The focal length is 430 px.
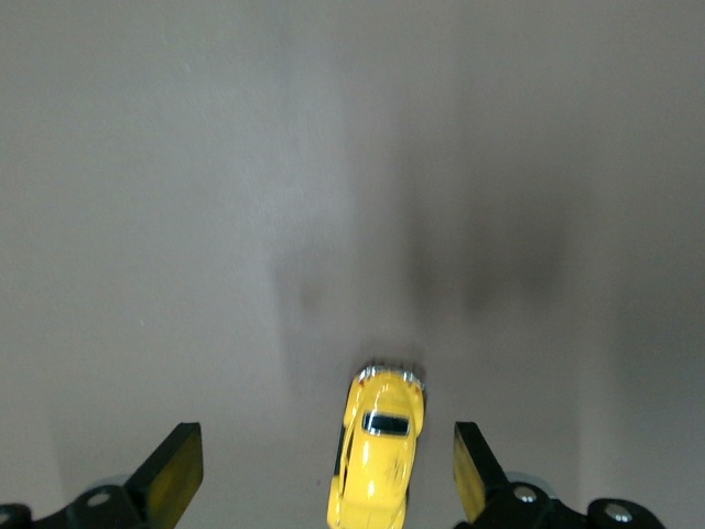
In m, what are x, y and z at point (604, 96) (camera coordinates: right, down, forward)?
(0.133, -0.092, 0.226)

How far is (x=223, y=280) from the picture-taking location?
0.247 m

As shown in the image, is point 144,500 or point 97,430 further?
point 97,430

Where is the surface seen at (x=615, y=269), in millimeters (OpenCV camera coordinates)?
(147, 0, 240)

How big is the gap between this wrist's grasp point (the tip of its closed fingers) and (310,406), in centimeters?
9.8

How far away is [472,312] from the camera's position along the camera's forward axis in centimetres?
24.6

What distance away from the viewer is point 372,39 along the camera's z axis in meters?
0.225

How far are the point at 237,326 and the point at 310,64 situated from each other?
0.152m

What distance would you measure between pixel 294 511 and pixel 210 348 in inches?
4.67

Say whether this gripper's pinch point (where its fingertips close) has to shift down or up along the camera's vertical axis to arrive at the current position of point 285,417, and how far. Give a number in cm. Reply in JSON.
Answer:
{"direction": "down", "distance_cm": 2.8}

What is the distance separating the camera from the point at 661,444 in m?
0.256

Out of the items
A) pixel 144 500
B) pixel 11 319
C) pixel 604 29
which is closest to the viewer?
pixel 144 500

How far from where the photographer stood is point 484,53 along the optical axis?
0.224m

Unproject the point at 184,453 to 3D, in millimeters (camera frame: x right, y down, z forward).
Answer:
(-55, 59, 136)

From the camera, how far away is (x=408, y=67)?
0.226m

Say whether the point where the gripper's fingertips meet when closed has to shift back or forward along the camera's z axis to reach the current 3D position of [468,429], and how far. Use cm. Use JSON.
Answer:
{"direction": "back", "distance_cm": 2.4}

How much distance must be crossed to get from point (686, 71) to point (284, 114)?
0.214m

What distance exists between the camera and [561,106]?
22.7 cm

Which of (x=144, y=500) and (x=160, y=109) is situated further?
(x=160, y=109)

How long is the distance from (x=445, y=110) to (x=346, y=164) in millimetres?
61

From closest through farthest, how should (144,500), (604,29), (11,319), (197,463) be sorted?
1. (144,500)
2. (197,463)
3. (604,29)
4. (11,319)

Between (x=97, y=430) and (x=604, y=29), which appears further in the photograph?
(x=97, y=430)

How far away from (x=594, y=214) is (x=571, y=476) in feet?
0.526

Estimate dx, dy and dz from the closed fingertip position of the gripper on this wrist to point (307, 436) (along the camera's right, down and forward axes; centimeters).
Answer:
(-1.9, 4.1, 9.8)

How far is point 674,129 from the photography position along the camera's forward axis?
227 mm

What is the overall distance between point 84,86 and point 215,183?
88mm

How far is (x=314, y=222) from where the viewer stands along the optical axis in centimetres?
24.1
